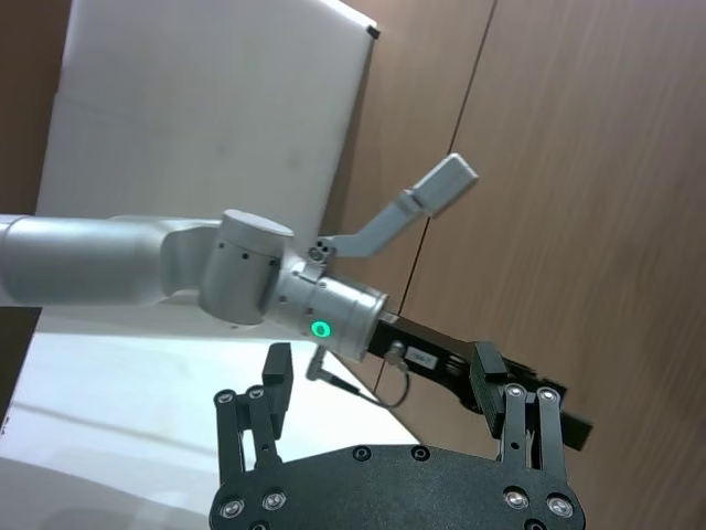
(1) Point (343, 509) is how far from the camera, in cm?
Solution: approximately 9.9 cm
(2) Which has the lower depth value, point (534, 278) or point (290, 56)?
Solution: point (534, 278)
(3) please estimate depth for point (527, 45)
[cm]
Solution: approximately 60.9 cm
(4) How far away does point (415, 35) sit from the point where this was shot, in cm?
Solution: approximately 86.0 cm
